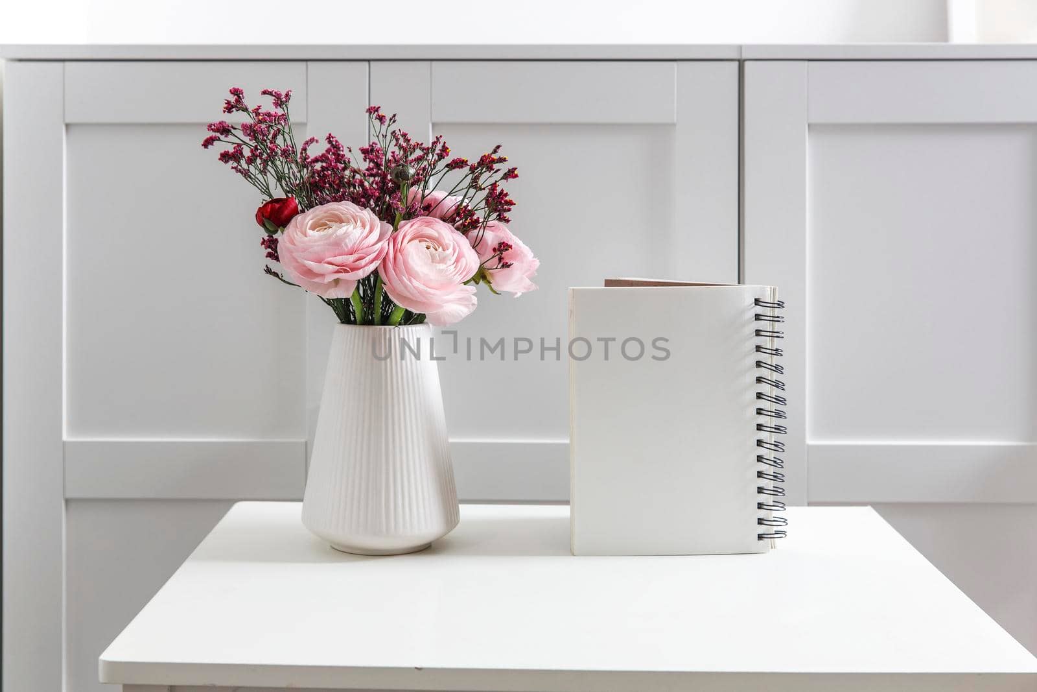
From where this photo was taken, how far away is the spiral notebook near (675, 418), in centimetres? 81.2cm
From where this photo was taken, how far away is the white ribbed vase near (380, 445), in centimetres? 79.6cm
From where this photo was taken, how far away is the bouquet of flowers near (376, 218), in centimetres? 76.8cm
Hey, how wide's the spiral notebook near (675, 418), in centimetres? 16.6cm
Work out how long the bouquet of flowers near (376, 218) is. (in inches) 10.6in
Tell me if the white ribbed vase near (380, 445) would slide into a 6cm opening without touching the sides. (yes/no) no
